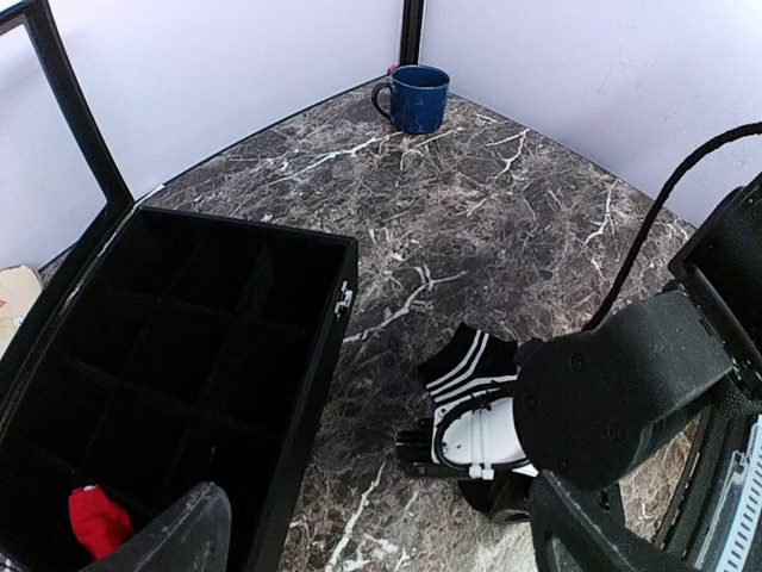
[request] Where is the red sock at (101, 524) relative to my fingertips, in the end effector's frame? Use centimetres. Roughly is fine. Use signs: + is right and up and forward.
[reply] -20, -16, 6
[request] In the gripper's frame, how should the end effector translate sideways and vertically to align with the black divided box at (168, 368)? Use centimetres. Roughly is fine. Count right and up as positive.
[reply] -18, -11
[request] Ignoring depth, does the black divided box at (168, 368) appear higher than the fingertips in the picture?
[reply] yes
